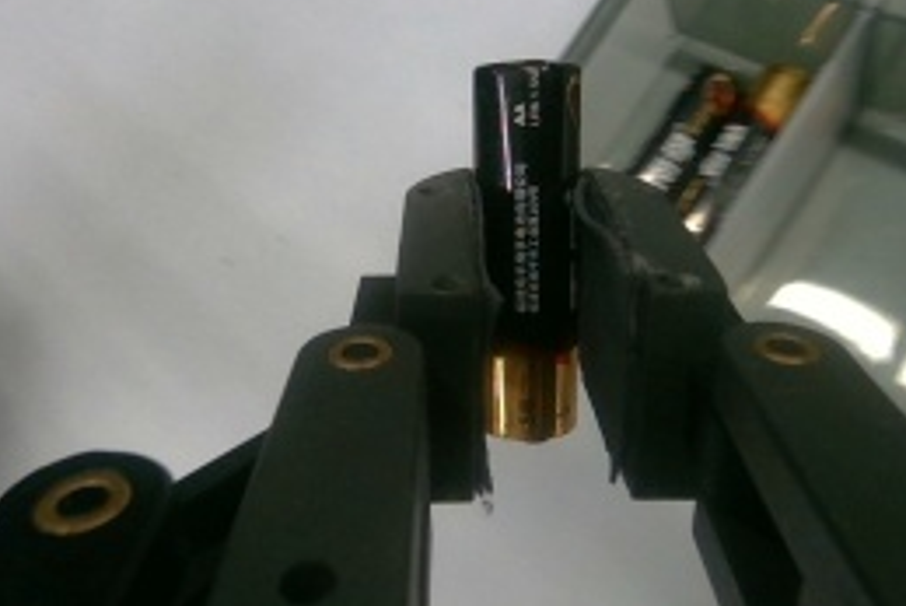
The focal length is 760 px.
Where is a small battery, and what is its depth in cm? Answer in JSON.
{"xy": [526, 92], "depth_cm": 8.5}
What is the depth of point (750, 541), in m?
0.07
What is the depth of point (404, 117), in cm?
22.9
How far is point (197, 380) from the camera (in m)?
0.23
